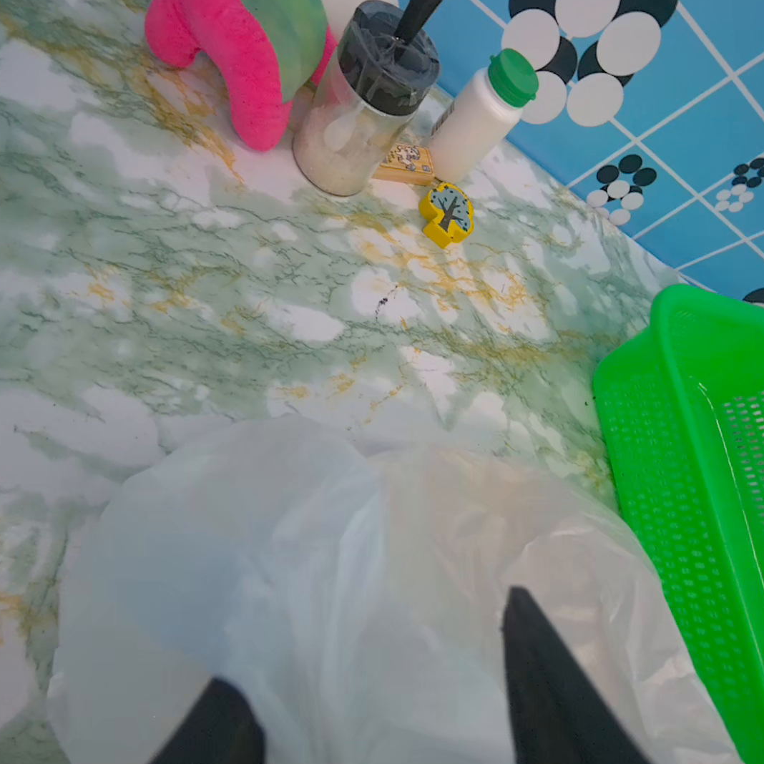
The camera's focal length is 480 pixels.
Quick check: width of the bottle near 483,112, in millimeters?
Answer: Approx. 49 millimeters.
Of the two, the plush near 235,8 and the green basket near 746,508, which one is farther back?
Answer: The green basket.
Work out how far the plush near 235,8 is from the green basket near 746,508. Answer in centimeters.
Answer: Approx. 63.3 centimeters.
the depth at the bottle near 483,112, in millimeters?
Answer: Approx. 383 millimeters.
